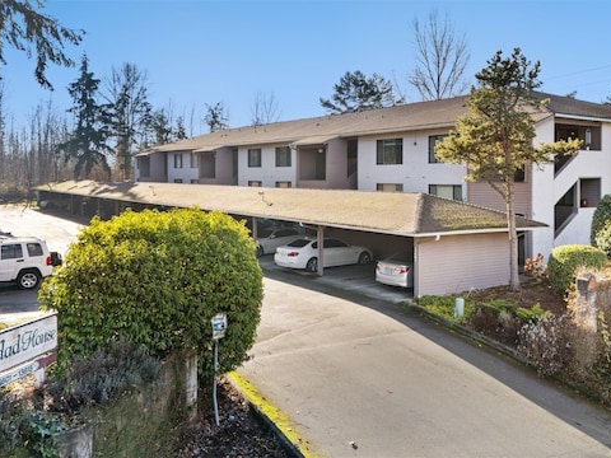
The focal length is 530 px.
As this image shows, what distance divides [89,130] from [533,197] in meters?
51.3

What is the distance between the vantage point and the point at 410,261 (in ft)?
60.7

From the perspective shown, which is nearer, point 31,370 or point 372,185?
point 31,370

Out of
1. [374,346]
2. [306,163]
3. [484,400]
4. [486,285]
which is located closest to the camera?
[484,400]

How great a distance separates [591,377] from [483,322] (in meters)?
3.52

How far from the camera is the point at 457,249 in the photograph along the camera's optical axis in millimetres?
17784

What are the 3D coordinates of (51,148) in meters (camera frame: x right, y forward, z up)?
(-34.63, 74.70, 11.07)

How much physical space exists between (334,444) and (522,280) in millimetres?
13603

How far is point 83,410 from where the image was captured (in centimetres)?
593

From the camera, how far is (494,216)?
18.5 m

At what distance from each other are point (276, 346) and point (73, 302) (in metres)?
5.94

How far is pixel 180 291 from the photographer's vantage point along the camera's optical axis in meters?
8.05

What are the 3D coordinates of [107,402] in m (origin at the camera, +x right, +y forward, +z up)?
(-2.25, 6.18, -1.98)

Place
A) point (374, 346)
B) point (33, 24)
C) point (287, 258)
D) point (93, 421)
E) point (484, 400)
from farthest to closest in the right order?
point (287, 258) → point (33, 24) → point (374, 346) → point (484, 400) → point (93, 421)

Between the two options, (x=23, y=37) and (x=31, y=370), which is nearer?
(x=31, y=370)

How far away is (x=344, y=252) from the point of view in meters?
24.1

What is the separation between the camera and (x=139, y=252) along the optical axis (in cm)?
793

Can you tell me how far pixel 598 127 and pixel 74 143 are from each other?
5262 cm

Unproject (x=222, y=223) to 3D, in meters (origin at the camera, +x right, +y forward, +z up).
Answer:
(-1.40, 9.02, 0.10)

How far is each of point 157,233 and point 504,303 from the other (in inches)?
386

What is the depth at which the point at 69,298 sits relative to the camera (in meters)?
7.82

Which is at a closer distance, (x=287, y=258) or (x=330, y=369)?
(x=330, y=369)

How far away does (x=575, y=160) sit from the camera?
21632 mm
